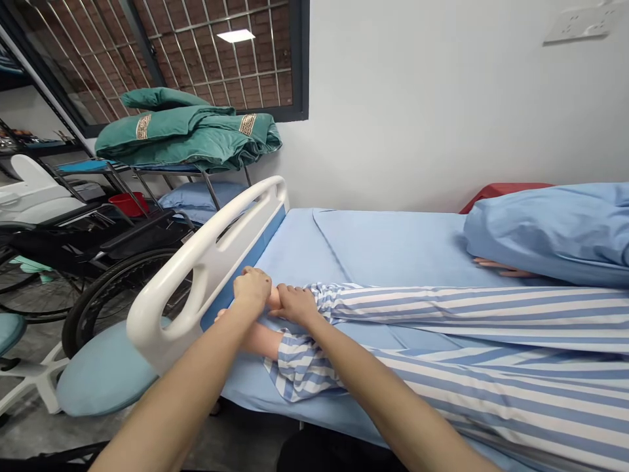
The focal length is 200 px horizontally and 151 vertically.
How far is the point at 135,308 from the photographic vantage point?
261 millimetres

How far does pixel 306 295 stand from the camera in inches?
18.34

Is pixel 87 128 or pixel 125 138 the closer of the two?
pixel 125 138

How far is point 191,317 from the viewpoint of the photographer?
372mm

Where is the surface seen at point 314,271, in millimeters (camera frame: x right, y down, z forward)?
(-6, 145, 634)

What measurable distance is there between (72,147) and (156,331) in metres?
2.386

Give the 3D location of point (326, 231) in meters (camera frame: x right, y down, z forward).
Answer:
(0.044, -0.022, 0.843)

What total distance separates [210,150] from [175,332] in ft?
2.843

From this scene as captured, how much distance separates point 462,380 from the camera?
1.141 feet

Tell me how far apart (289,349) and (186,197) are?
4.524 feet

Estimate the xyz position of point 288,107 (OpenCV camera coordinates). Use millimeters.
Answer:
(-147, -928, 1099)

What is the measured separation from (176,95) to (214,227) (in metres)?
1.073

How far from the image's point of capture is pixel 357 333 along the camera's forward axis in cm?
48.6

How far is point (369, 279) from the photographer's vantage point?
626 mm

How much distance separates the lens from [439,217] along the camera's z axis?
3.245ft

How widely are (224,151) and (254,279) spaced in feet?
2.650

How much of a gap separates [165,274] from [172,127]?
0.920 m

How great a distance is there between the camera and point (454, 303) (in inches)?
19.20

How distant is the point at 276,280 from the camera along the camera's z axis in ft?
1.928
